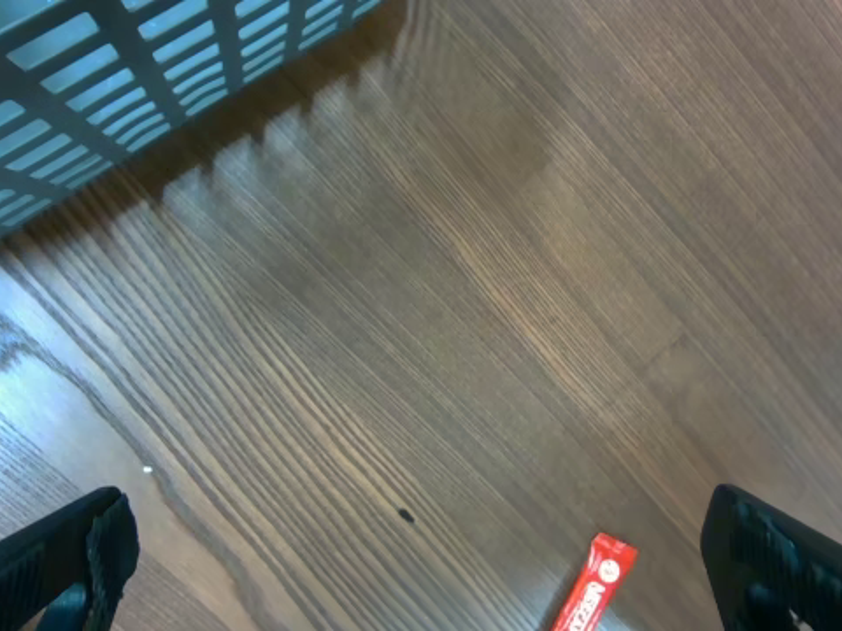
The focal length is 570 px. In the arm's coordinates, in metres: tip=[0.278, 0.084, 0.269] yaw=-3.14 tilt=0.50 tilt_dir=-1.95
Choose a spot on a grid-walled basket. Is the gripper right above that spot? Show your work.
Grid-walled basket: pixel (20, 90)
Going straight down, the gripper lands at: (331, 370)
Error right in the picture ≈ -0.108 m
Error up in the picture ≈ 0.106 m
Picture right, in the arm's axes = (cos(yaw), sin(yaw)) = (cos(-3.14), sin(-3.14)) = (-1.000, -0.002)
Picture up, in the arm's axes = (-sin(yaw), cos(yaw)) = (0.002, -1.000)
Move = error right × picture right + error up × picture up = -0.108 × (-1.000, -0.002) + 0.106 × (0.002, -1.000) = (0.108, -0.106) m
Goal = tip + move = (0.278, 0.084) + (0.108, -0.106) = (0.386, -0.022) m
Distance to move = √(0.108² + (-0.106)²) = 0.151 m
Lined up (within 0.02 m)? 0.151 ≥ 0.02, so no
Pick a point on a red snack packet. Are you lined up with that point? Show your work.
Red snack packet: pixel (613, 558)
Going straight down, the gripper lands at: (331, 370)
Error right in the picture ≈ 0.206 m
Error up in the picture ≈ -0.139 m
Picture right, in the arm's axes = (cos(yaw), sin(yaw)) = (cos(-3.14), sin(-3.14)) = (-1.000, -0.002)
Picture up, in the arm's axes = (-sin(yaw), cos(yaw)) = (0.002, -1.000)
Move = error right × picture right + error up × picture up = 0.206 × (-1.000, -0.002) + (-0.139) × (0.002, -1.000) = (-0.206, 0.139) m
Goal = tip + move = (0.278, 0.084) + (-0.206, 0.139) = (0.072, 0.223) m
Distance to move = √((-0.206)² + 0.139²) = 0.249 m
Lined up (within 0.02 m)? 0.249 ≥ 0.02, so no
